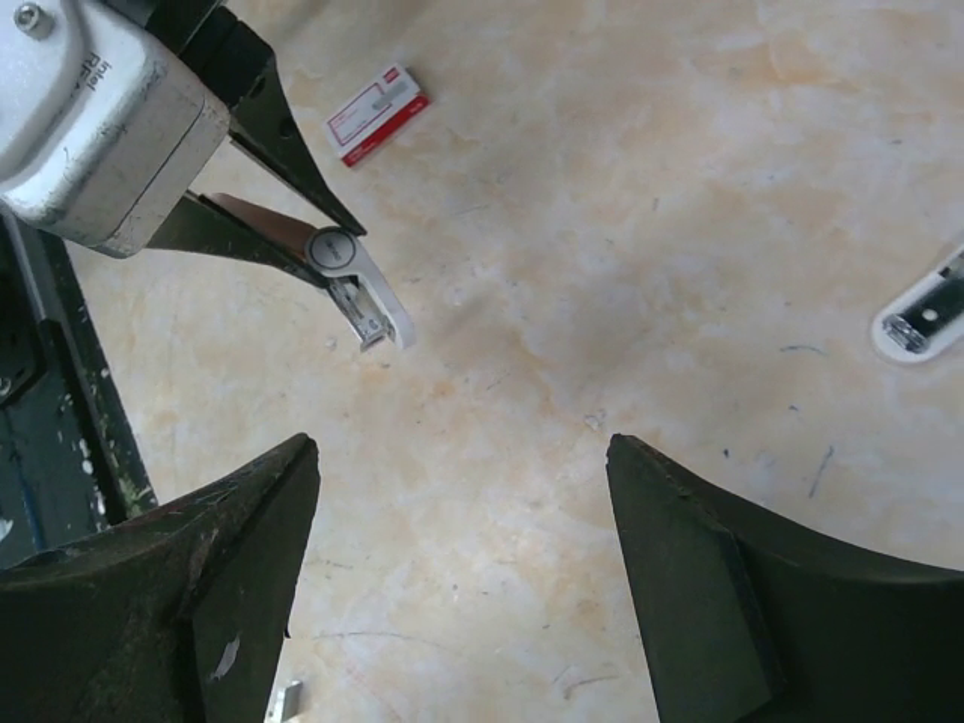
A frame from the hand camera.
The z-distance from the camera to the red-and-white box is 37.6 centimeters.
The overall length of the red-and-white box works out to 6.7 centimeters.
